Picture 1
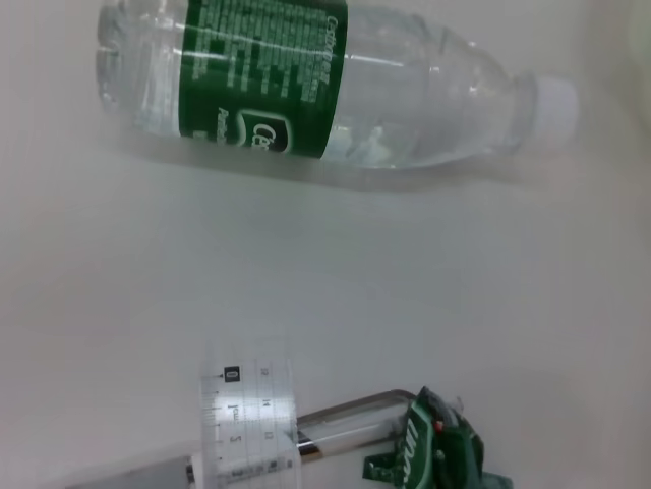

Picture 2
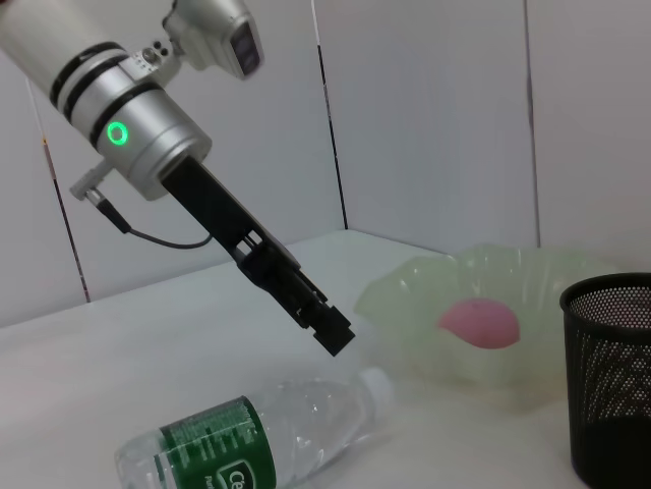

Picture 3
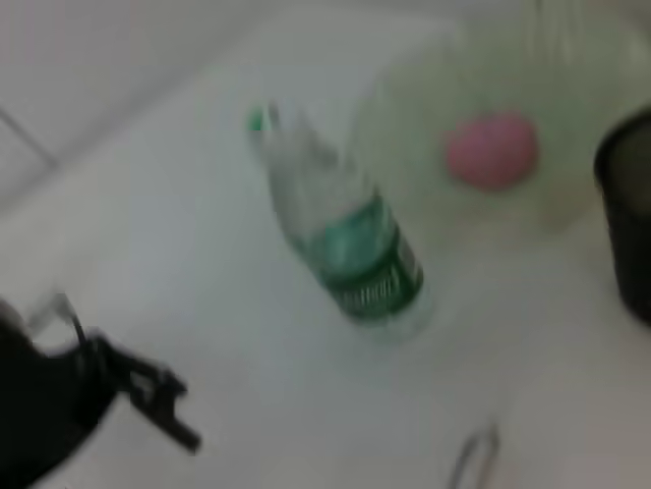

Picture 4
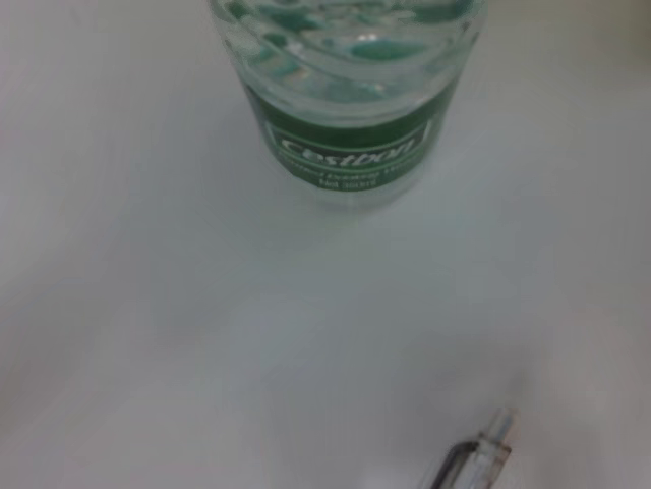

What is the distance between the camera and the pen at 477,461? I'd estimate 7.6 in.
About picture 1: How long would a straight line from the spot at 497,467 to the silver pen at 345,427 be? The distance is about 2.2 in.
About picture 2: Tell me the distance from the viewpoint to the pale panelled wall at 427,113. Roughly 29.6 in from the viewpoint.
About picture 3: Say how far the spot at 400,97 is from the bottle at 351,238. Around 9.1 in, point to point.
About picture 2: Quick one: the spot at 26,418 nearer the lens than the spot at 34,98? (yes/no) Yes.
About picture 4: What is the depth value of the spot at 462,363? It's roughly 8.0 in from the lens.
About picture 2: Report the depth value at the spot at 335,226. Roughly 39.6 in from the viewpoint.
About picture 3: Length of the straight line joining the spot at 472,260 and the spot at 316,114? Close to 11.8 in.
